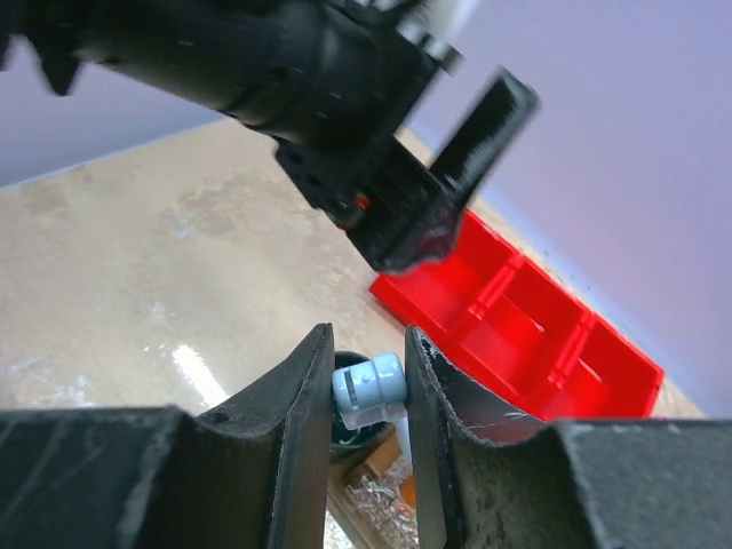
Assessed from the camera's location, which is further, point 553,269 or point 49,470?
point 553,269

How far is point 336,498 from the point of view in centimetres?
44.5

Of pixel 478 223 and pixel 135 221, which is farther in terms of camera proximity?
pixel 478 223

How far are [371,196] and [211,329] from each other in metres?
0.367

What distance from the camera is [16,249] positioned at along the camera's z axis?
0.495 m

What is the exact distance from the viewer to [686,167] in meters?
0.576

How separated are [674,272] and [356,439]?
536mm

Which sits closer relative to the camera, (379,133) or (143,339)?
(379,133)

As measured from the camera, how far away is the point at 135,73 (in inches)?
5.54

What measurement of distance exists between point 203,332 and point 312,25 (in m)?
0.419

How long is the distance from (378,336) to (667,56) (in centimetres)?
49.0

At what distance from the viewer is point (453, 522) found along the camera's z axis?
0.069 metres

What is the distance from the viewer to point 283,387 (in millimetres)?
91

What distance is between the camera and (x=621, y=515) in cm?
3.0

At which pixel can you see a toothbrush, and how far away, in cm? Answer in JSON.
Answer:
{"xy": [368, 387], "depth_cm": 13.3}

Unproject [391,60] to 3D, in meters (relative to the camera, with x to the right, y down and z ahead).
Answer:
(0.007, -0.093, 0.187)

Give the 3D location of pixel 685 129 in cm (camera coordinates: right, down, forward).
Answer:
(38.9, -19.0, 55.7)

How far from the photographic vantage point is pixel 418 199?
0.198 m
